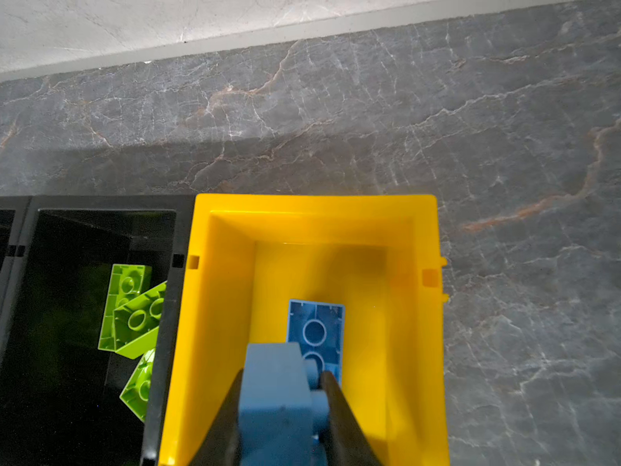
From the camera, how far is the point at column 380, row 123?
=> About 21.6 centimetres.
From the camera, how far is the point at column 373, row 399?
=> About 17.6 centimetres.
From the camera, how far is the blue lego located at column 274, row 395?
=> About 6.8 centimetres.
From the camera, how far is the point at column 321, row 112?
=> About 22.5 centimetres.
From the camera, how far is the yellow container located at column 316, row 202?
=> About 12.7 centimetres.
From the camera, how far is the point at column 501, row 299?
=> About 18.1 centimetres.
